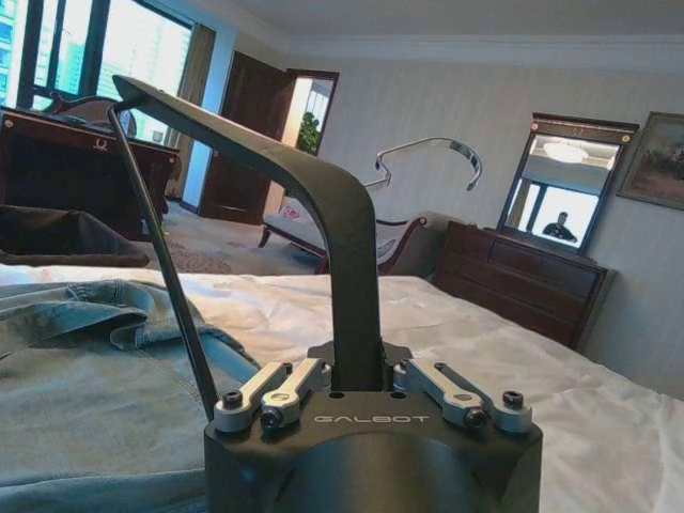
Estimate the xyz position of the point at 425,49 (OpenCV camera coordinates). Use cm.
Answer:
(87.2, -204.9, 405.8)

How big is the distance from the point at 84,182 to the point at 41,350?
3.005 metres

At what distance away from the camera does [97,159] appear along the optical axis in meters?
3.119

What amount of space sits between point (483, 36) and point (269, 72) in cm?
259.5

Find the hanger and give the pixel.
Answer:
(472, 162)

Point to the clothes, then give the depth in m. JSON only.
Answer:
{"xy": [87, 374], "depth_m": 0.583}

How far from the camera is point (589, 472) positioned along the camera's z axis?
67.8 centimetres

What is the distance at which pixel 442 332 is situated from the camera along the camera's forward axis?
122.8cm

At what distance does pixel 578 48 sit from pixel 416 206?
1792 millimetres

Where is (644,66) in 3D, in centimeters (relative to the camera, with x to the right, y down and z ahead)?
(217.4, -135.8, 291.9)

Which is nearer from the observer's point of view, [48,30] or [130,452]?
[130,452]

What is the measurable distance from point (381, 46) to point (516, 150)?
1936 millimetres

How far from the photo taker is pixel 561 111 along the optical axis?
3.260m

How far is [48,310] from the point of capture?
63.8cm

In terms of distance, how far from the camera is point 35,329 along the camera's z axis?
62.1 centimetres

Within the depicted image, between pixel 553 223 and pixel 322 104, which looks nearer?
pixel 553 223

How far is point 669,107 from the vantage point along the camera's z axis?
111.33 inches

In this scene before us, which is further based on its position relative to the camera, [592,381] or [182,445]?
[592,381]

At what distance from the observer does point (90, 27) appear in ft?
14.523
